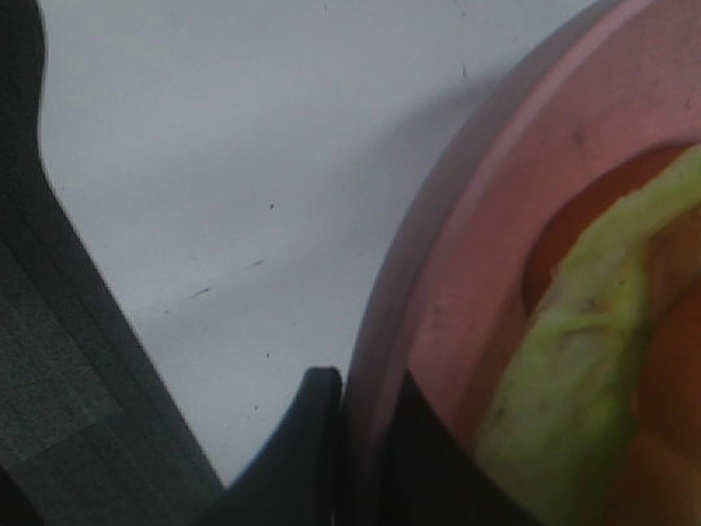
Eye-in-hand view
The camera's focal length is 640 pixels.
Of pixel (36, 423) and pixel (318, 23), the one sitting further away is pixel (36, 423).
In this image, the depth of pixel (454, 48) is roughly 261 millimeters.
Out of pixel (139, 22) and pixel (575, 407), the one further from the camera is pixel (139, 22).
Of pixel (64, 126) and pixel (592, 37), the one sitting further away is pixel (64, 126).
